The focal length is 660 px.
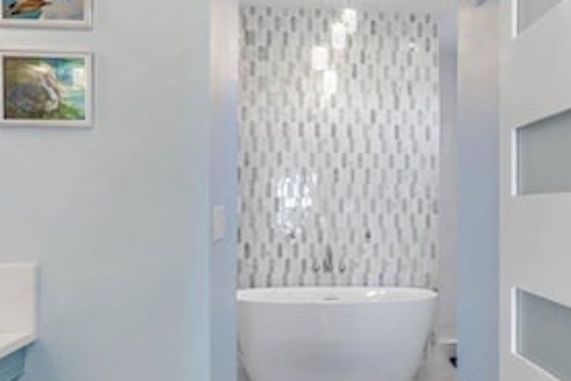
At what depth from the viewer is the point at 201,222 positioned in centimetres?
213

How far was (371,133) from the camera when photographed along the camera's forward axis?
517 centimetres

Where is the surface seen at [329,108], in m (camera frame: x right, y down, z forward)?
(0.37, -0.63, 5.18)

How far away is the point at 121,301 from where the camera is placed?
2133 mm

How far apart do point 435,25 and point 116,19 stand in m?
3.60

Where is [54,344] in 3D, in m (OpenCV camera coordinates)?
(-0.70, 0.48, 2.15)

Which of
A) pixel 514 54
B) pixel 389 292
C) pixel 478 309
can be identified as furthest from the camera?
pixel 389 292

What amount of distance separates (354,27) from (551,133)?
3.27 m

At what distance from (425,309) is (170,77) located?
258cm

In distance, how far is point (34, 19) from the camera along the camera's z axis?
216cm

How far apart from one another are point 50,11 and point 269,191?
3.10 metres

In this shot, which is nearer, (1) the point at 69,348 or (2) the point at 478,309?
(1) the point at 69,348

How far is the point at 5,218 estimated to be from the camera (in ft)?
7.09

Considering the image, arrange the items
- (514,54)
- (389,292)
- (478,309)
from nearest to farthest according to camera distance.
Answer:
(514,54), (478,309), (389,292)

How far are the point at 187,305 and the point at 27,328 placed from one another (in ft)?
1.55

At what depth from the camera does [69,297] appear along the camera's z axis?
2.15 m

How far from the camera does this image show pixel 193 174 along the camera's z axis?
6.99 feet

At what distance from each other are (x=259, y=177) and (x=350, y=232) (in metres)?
0.83

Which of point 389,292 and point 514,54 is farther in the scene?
point 389,292

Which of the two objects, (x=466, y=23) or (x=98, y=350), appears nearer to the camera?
(x=98, y=350)

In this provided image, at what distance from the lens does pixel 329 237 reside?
5.14 metres

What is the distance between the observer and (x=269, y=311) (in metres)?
4.07

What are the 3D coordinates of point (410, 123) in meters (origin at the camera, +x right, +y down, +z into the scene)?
(1.01, -0.53, 5.17)
